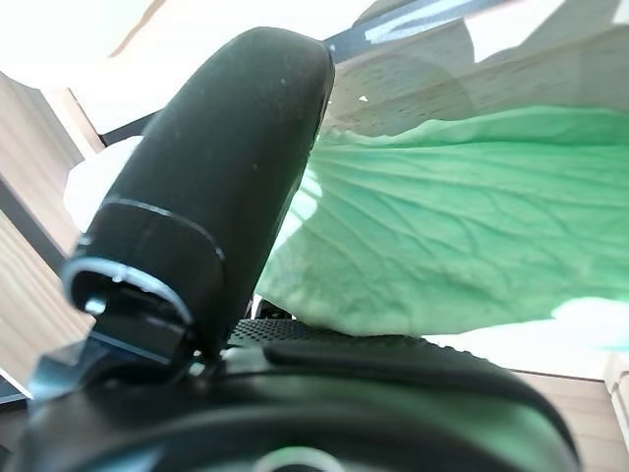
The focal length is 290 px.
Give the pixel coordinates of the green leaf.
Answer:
(442,225)

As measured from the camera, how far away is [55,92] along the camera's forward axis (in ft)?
0.676

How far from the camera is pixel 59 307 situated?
0.224m

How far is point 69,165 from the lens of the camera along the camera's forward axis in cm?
22.2
